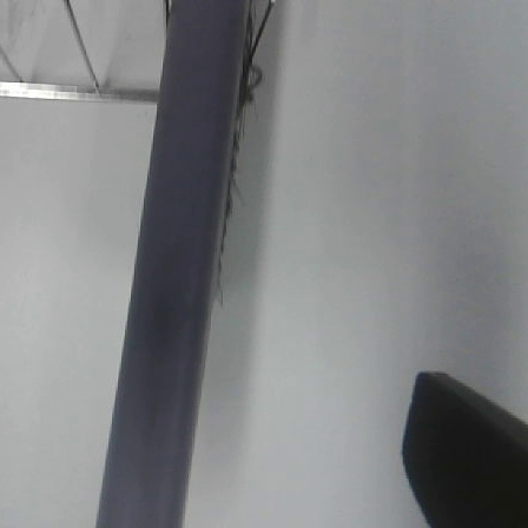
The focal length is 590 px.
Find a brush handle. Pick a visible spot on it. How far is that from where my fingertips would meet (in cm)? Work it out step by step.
Where the fingertips would meet: pixel (193, 415), depth ≈ 12.0 cm
Brush handle: pixel (175, 305), depth ≈ 20.4 cm
Forward = object depth − fingertip depth = 20.4 − 12.0 = 8.4 cm
Right of the fingertips ≈ -0.6 cm
Down from the fingertips ≈ -1.6 cm
Total distance = √(forward² + right² + down²) = √(8.4² + (-0.6)² + (-1.6)²) = 8.6 cm
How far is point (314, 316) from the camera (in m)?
0.323
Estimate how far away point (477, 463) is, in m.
0.096
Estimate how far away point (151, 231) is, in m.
0.213
